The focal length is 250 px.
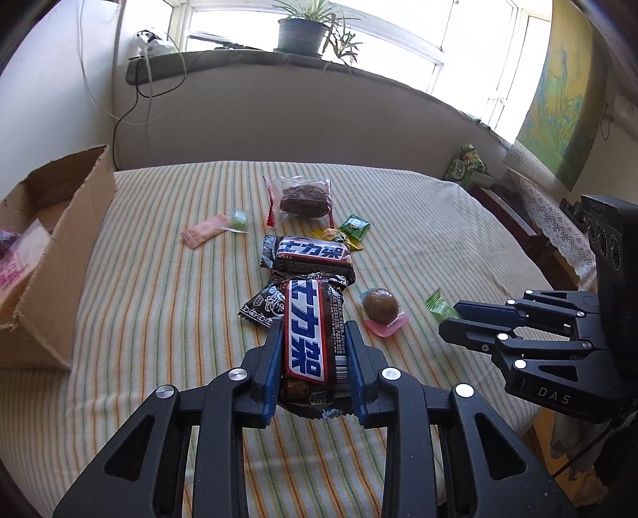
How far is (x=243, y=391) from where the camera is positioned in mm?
72

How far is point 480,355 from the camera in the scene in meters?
0.167

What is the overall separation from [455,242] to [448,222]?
0.055 meters

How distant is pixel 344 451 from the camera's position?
0.106 metres

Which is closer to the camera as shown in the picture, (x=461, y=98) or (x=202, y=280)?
(x=202, y=280)

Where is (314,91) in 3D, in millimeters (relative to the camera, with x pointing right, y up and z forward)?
(-2, 462, 536)

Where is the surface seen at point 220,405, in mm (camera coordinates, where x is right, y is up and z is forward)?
(-28, -42, 60)

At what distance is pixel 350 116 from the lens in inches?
24.14

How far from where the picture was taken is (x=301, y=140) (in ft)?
2.057

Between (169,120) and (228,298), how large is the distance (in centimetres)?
57.6

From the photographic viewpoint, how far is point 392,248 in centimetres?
24.6

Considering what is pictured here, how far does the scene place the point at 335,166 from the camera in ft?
1.217

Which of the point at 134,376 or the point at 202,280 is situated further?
the point at 202,280

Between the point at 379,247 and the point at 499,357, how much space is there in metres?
0.162

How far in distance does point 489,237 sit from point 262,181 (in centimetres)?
35.8

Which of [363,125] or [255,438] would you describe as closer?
[255,438]

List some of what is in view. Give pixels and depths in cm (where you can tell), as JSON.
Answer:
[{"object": "potted plant", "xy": [301, 29]}, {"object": "small dark packet", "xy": [261, 309], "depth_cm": 15.6}]

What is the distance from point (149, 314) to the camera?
13.8 centimetres
